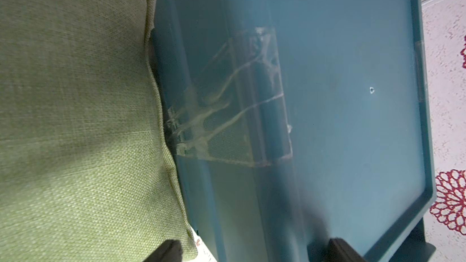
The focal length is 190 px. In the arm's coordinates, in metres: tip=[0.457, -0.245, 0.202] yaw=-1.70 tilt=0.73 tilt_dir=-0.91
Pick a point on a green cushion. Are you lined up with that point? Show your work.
Green cushion: at (91, 201)
Spot straight below the gripper: (258, 249)
Offset right in the image ≈ -0.077 m
Offset up in the image ≈ 0.013 m
Image right, in the arm's axes = (cos(yaw), sin(yaw)) = (cos(-1.70), sin(-1.70)) = (-0.129, -0.992)
Image up, in the arm's axes = (-sin(yaw), cos(yaw)) = (0.992, -0.129)
Move = offset right × image right + offset up × image up = -0.077 × (-0.129, -0.992) + 0.013 × (0.992, -0.129) = (0.023, 0.075) m
Goal = tip + move = (0.457, -0.245) + (0.023, 0.075) = (0.480, -0.170) m
Distance to move = √(0.023² + 0.075²) = 0.078 m
Lined up (within 0.02 m)? 0.078 ≥ 0.02, so no
